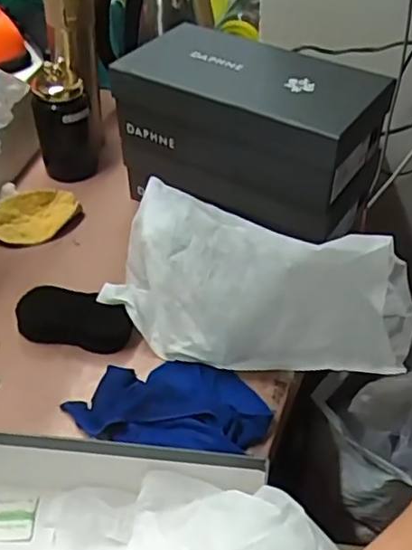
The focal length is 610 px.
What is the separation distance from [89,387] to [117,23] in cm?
62.2

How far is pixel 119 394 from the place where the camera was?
60.0 centimetres

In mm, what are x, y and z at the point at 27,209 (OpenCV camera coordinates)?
(-234, -85, 818)

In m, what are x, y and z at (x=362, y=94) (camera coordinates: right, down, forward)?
(0.177, -0.202, 0.702)

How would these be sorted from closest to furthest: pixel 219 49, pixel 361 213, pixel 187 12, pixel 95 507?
pixel 95 507 < pixel 219 49 < pixel 361 213 < pixel 187 12

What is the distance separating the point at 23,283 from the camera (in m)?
0.756

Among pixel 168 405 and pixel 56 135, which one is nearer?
pixel 168 405

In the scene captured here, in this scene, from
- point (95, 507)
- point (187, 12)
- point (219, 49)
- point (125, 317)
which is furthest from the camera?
point (187, 12)

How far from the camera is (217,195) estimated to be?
30.22 inches

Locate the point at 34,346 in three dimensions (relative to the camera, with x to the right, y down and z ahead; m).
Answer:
(-0.188, 0.079, 0.675)

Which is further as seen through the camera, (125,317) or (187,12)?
(187,12)

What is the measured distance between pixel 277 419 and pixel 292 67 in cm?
39.0

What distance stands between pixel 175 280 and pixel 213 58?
0.273 meters

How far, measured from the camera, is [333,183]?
0.669 metres

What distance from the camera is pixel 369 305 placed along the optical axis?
0.539 meters

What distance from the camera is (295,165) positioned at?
663 millimetres

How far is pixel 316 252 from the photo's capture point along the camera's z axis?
0.533 metres

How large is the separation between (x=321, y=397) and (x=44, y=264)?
37.9 cm

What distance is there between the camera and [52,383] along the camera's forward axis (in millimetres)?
644

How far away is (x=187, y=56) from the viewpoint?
748mm

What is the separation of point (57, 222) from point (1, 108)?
0.256 metres

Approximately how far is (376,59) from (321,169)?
35.3 cm

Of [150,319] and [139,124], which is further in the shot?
[139,124]
